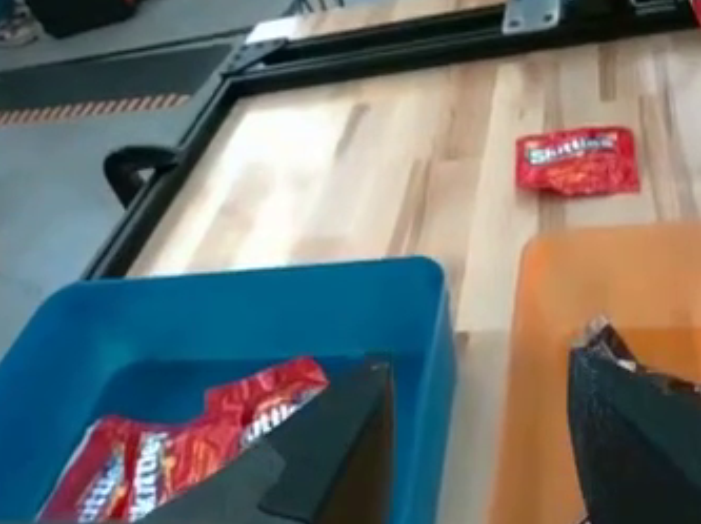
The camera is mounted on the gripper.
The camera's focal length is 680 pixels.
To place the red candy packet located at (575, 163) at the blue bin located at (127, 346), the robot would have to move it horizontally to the left in the image.
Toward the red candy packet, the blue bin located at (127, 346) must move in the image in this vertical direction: up.
